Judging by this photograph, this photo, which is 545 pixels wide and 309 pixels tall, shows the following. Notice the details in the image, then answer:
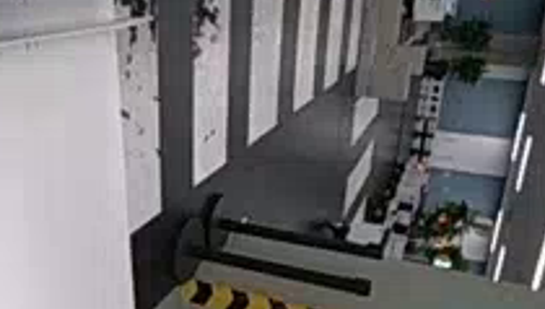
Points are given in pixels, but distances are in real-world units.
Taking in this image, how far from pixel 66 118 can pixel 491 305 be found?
269.0cm

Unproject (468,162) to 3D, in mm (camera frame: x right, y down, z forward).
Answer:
(4828, 227, 14810)

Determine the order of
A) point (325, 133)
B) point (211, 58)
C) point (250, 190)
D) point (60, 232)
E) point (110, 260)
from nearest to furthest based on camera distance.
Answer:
point (60, 232)
point (110, 260)
point (211, 58)
point (250, 190)
point (325, 133)

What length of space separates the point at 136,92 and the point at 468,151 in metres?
13.77

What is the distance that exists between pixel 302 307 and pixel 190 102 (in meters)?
1.07

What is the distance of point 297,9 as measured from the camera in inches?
155.14

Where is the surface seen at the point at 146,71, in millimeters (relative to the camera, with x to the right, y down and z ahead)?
(-483, -316, 2133)

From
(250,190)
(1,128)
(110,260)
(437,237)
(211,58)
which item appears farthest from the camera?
(437,237)

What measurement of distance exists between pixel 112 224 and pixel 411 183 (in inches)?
474.31

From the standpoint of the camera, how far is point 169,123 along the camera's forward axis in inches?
93.65

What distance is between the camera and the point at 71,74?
54.4 cm

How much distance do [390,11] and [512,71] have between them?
819.2 centimetres

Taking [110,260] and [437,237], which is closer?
[110,260]

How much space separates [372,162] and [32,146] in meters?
9.02

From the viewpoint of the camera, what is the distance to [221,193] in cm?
305.5

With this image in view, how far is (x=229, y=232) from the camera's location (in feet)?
10.57

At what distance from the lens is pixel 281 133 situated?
4.05 m

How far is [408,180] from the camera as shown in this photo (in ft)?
40.75

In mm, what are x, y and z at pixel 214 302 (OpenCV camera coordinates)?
(-286, 718, 2675)

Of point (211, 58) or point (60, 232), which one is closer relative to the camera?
point (60, 232)

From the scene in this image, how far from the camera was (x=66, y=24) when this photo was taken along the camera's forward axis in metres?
0.52

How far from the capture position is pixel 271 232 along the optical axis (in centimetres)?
295.3

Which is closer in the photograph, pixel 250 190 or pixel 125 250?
pixel 125 250
